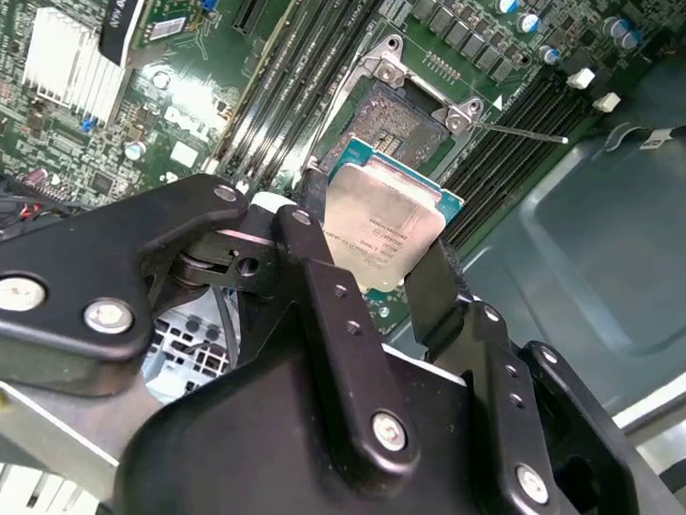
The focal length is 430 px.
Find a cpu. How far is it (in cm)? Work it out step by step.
Pixel: (391, 220)
Opposite edges: (325, 192), (426, 252)
Span in the image = sqrt((426 - 325)**2 + (252 - 192)**2) = 117 px
Actual span ~ 4.2 cm
Depth = focal length * actual span / span in the image = 430 * 4.2 / 117 = 15.4 cm
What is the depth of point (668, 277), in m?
0.16
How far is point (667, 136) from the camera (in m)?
0.19
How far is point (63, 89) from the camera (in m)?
0.22
